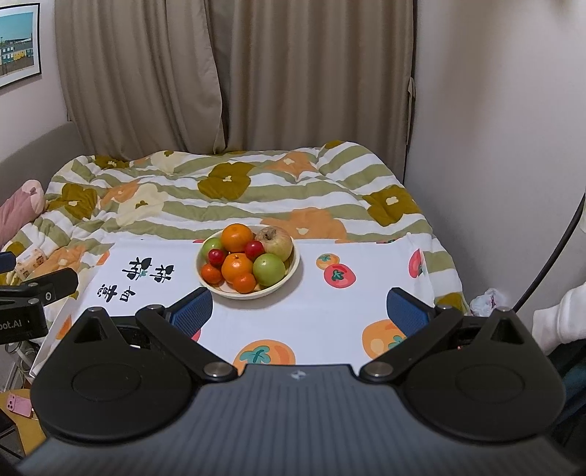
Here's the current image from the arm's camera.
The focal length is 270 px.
Estimate the camera's range to the white cloth at (329,311). -> 43 centimetres
I'd like to know how much farther the spot at (469,145) is than the bowl at (263,293) from where the camera is. -> 45 centimetres
Say how far the spot at (437,40) is from the white cloth at (329,311). -> 126 centimetres
From the camera, how far is the spot at (197,354)? -> 6 centimetres
